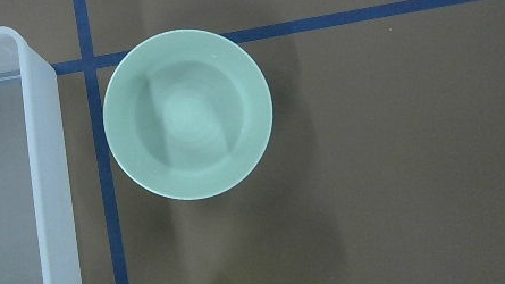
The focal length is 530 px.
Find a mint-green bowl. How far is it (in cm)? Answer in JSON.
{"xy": [187, 106], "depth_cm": 41.4}
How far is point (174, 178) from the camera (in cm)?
39.9
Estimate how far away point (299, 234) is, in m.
0.40
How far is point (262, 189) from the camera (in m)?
0.41
